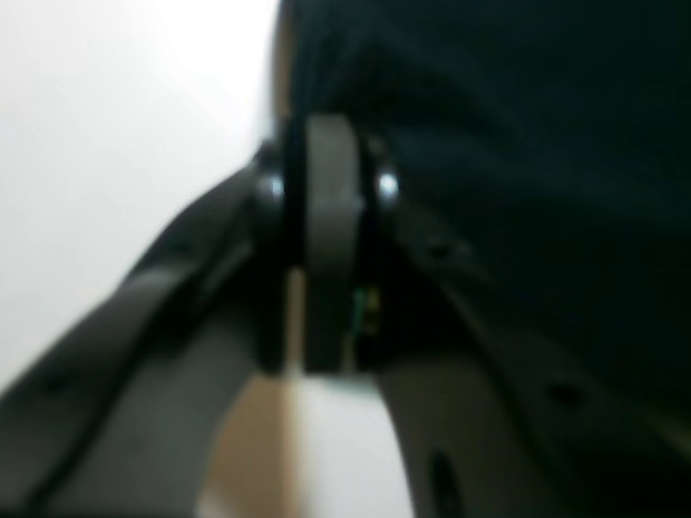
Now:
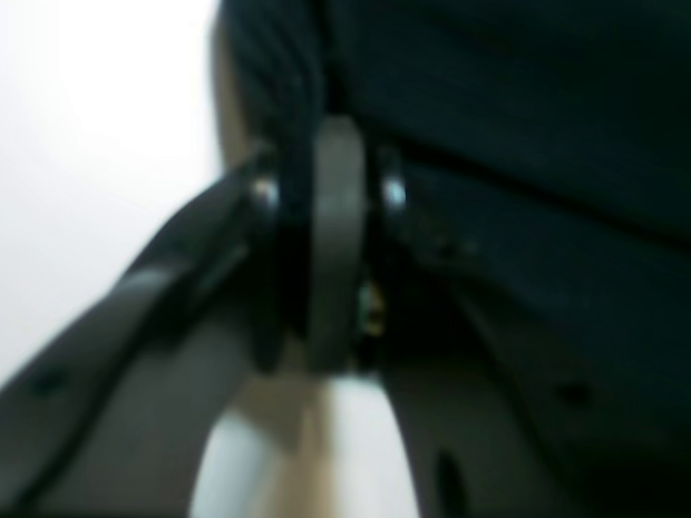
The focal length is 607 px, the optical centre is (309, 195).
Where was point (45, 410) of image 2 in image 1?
on the gripper
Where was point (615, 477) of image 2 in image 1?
on the gripper
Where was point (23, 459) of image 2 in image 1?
on the gripper
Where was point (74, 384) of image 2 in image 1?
on the gripper
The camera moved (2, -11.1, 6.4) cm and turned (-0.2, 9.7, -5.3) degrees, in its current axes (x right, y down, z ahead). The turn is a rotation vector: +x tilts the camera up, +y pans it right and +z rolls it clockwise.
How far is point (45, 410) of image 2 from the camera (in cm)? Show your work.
Same point in image 1: it moves with the camera, so can't triangulate
Estimated depth ≈ 5.8 cm
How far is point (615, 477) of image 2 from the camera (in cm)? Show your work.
Same point in image 1: it moves with the camera, so can't triangulate
Estimated depth ≈ 5.3 cm
